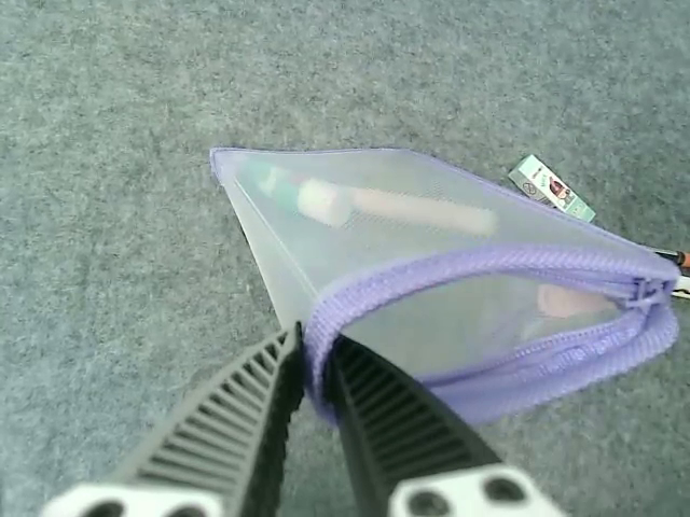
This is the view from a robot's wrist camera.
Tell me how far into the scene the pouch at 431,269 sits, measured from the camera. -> Maybe 5.2 inches.
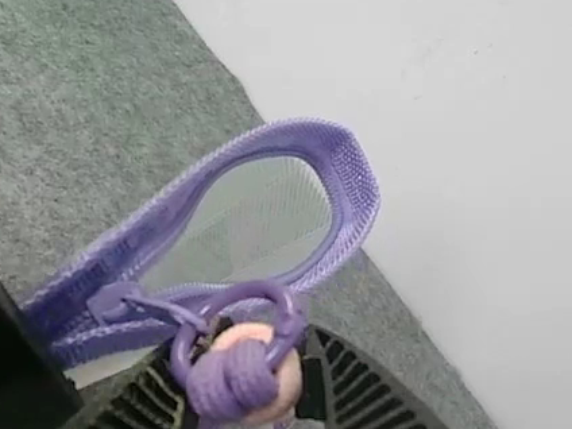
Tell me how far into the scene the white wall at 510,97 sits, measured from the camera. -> Maybe 17.2 inches.
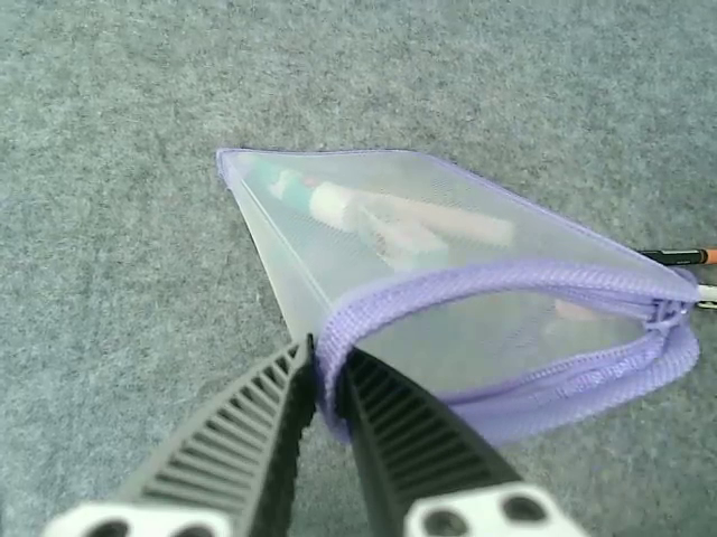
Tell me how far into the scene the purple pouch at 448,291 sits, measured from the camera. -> Maybe 5.1 inches.
